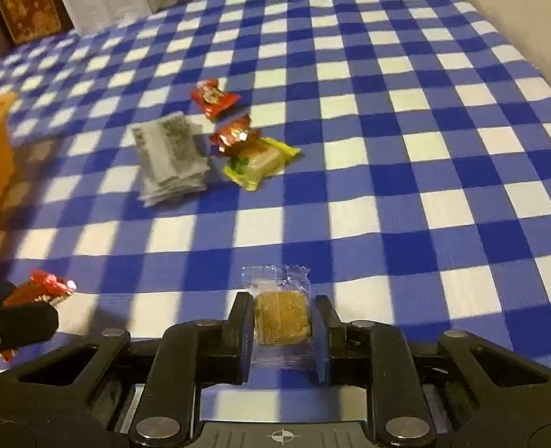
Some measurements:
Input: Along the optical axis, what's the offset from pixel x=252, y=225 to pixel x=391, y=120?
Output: I'd say 4.2cm.
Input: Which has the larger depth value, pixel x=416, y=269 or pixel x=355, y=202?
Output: Pixel x=355, y=202.
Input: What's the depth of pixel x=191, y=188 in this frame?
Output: It's 27.0cm away.
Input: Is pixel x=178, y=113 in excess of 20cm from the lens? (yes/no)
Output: Yes.
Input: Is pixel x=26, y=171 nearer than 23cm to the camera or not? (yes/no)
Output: No.
